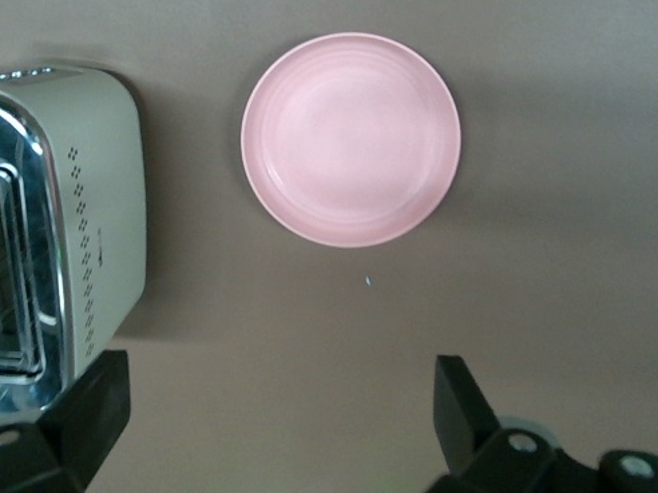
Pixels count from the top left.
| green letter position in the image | Can't see any green letter |
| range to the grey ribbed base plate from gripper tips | Not in view |
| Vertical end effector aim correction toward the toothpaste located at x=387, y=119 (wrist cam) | No toothpaste visible |
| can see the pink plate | Yes |
